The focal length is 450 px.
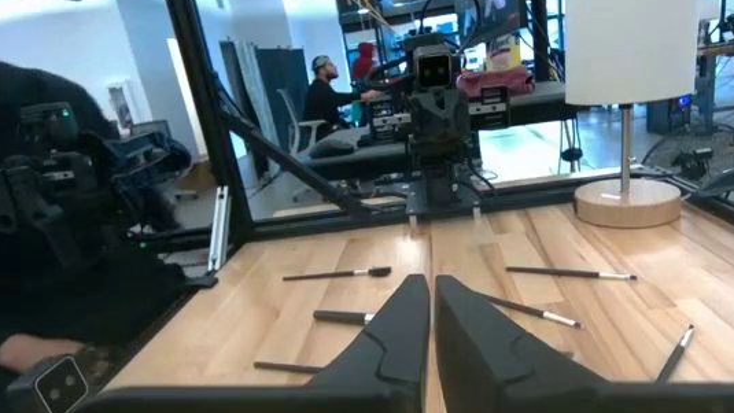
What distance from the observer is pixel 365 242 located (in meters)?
0.721

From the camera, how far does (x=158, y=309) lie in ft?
1.997

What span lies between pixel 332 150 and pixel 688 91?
2.623ft

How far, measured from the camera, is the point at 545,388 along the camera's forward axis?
0.180 ft

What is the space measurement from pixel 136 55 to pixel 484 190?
5085 millimetres

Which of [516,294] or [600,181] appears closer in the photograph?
[516,294]

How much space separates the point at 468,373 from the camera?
2.89 inches

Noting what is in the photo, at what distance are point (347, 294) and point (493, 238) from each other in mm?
234

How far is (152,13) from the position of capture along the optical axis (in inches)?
191.99

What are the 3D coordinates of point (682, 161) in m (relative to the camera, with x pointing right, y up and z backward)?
(1.955, 0.281, -2.639)

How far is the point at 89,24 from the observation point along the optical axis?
15.334ft

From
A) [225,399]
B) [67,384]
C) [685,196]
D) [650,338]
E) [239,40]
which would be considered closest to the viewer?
[225,399]

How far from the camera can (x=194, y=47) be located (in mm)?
717

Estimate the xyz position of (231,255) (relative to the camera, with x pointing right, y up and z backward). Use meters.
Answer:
(-0.230, -0.084, -0.768)

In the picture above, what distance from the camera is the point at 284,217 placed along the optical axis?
85.6 centimetres

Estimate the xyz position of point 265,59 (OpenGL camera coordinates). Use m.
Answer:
(-1.167, 1.702, -5.272)

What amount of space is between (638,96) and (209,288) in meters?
0.637

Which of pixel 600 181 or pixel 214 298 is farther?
pixel 600 181

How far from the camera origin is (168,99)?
5.046 meters

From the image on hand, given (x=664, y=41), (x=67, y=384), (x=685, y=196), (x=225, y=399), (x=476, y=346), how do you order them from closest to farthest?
(x=225, y=399) → (x=476, y=346) → (x=67, y=384) → (x=664, y=41) → (x=685, y=196)

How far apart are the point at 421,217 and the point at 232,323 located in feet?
1.194

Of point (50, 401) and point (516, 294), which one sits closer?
point (50, 401)

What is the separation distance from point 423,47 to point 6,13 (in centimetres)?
551.0
